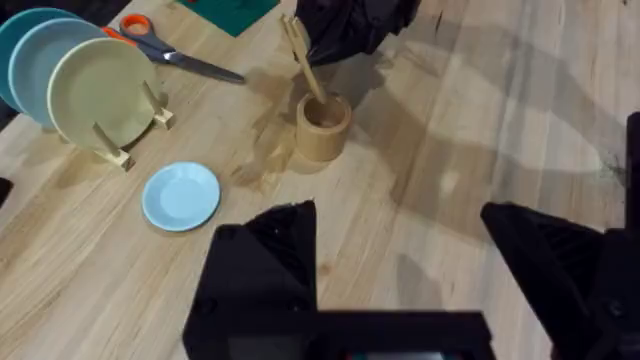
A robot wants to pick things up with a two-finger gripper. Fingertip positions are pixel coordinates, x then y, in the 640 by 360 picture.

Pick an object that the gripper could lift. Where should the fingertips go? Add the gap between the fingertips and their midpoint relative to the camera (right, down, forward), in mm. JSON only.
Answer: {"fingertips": [[144, 221], [221, 176]], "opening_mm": 90, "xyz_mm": [-142, 16, 388]}

